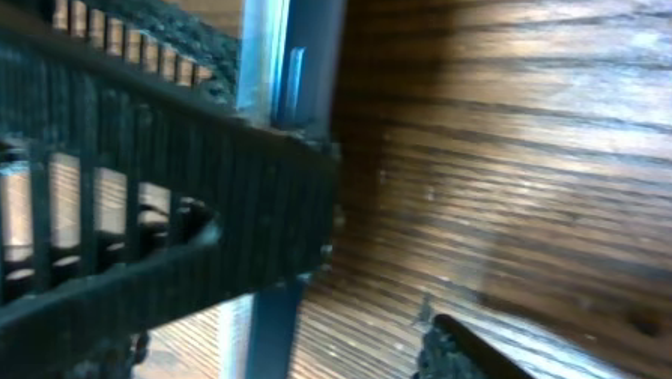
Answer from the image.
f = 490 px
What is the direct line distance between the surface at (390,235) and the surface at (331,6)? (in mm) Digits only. 59
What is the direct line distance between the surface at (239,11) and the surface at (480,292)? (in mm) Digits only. 98
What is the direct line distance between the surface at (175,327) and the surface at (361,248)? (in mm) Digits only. 118
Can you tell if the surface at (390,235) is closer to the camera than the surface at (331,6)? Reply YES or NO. NO
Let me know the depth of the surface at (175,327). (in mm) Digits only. 208
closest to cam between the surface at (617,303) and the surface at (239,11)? surface at (617,303)
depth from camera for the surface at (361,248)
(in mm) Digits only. 130
